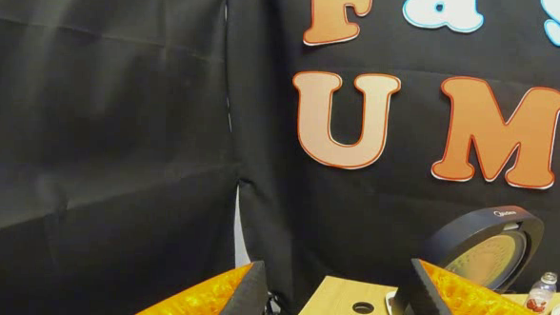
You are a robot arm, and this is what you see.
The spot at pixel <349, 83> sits 84.2 cm from the camera.
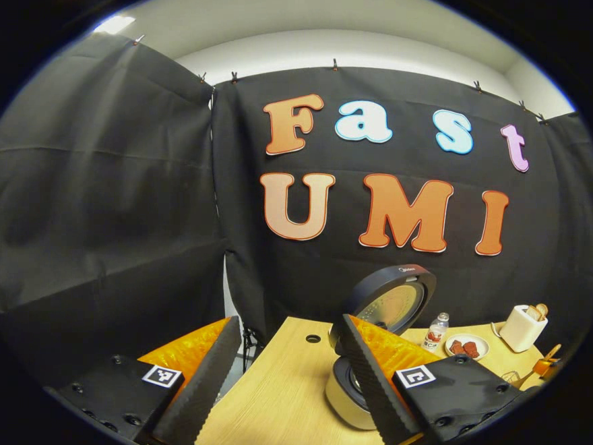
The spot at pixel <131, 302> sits 46.1 cm from the camera.
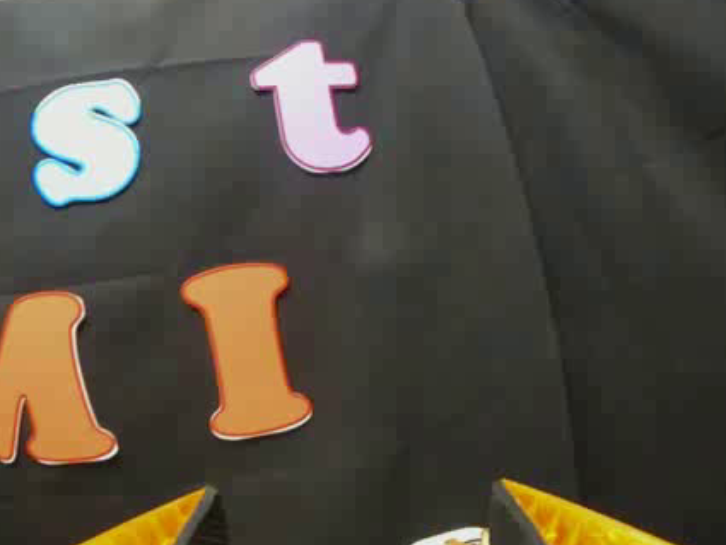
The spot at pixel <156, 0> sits 86.5 cm from the camera.
